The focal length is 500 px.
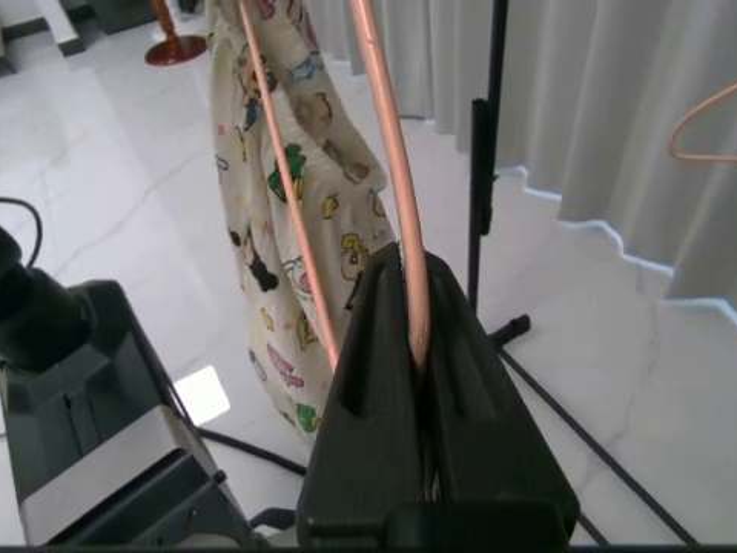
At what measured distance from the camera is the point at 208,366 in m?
1.403

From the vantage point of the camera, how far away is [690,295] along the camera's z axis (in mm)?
1358

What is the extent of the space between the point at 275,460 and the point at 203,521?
833 mm

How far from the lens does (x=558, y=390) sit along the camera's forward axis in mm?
1250

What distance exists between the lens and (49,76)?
2.892 m

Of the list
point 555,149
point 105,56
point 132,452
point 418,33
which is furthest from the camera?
point 105,56

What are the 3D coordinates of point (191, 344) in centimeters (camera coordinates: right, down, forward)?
(-52.8, 20.3, 146.0)

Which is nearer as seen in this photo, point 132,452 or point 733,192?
point 132,452

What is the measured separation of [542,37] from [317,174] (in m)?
1.328

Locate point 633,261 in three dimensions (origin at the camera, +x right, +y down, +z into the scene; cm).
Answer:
(79.6, -4.4, 148.9)

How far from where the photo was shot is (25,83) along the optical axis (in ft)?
9.452

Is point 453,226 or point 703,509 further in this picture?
point 453,226

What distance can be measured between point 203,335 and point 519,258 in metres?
1.003

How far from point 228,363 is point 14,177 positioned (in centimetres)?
162.8

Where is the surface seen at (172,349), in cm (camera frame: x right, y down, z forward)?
(-58.2, 21.6, 145.5)

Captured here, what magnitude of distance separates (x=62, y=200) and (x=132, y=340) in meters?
1.886

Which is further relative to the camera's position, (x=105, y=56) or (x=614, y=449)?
(x=105, y=56)

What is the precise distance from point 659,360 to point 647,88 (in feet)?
2.271

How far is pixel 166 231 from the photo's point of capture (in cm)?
181.8

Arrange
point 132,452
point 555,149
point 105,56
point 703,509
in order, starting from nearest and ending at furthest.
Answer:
point 132,452
point 703,509
point 555,149
point 105,56

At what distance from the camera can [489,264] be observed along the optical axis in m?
1.559

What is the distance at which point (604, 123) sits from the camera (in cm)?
137.9

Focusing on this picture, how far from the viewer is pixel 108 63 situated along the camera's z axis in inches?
113.64
